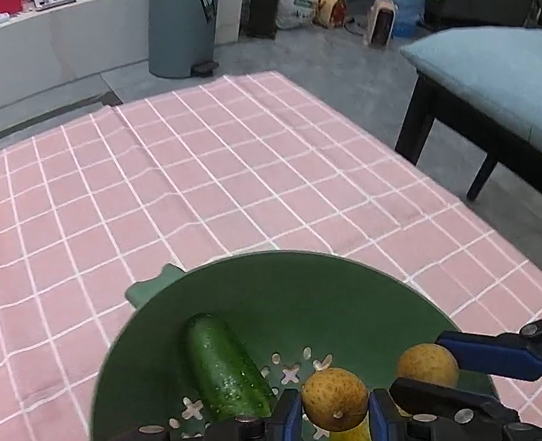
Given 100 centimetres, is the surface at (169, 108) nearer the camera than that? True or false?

True

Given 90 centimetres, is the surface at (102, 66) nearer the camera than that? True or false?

False

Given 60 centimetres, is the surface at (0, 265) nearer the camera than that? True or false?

True

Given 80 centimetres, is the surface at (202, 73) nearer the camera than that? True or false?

False

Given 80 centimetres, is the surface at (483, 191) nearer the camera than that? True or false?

False

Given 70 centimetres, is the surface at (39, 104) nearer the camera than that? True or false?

False

